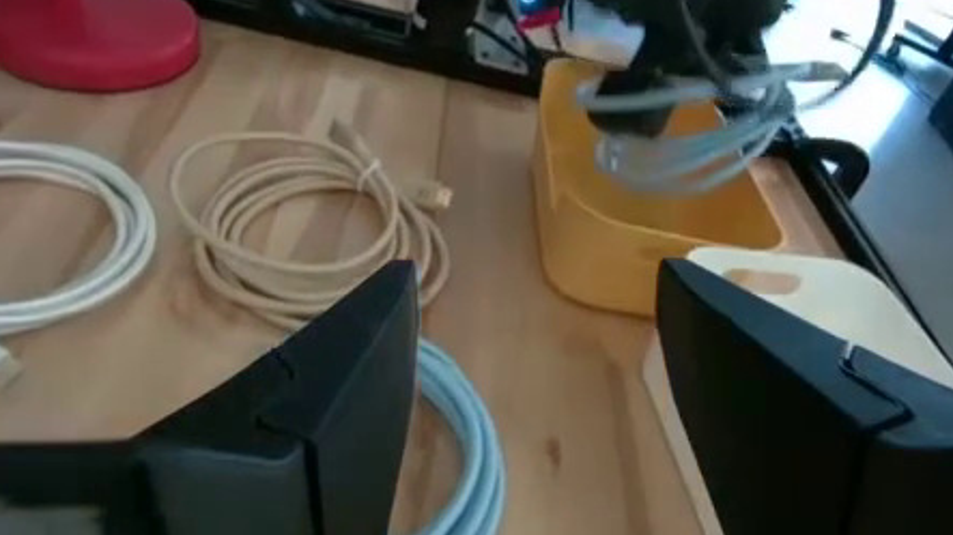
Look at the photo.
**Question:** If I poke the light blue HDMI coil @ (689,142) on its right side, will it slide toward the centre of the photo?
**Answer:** yes

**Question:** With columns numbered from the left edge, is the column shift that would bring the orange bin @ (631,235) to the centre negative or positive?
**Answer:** negative

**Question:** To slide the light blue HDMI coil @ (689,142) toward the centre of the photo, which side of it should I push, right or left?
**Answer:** right

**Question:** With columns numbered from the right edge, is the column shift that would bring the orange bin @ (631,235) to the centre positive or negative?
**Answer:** positive

